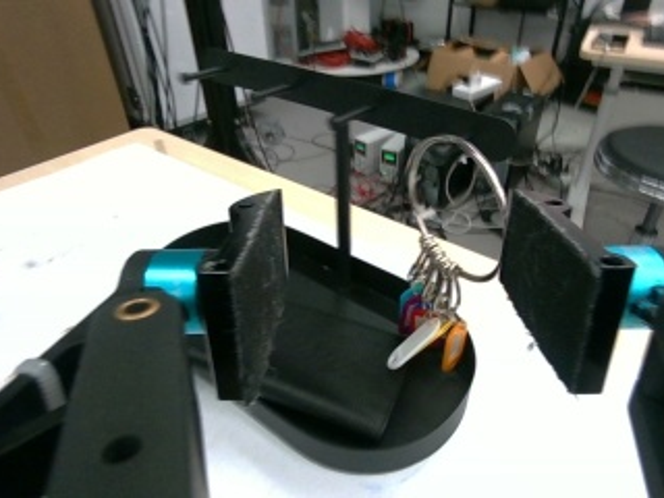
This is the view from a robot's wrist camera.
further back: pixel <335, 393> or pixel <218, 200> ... pixel <218, 200>
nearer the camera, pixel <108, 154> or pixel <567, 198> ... pixel <108, 154>
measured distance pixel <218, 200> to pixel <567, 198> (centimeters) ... 148.9
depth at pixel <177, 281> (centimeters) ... 8.4
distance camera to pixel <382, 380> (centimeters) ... 29.7
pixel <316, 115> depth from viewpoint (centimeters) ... 246.6
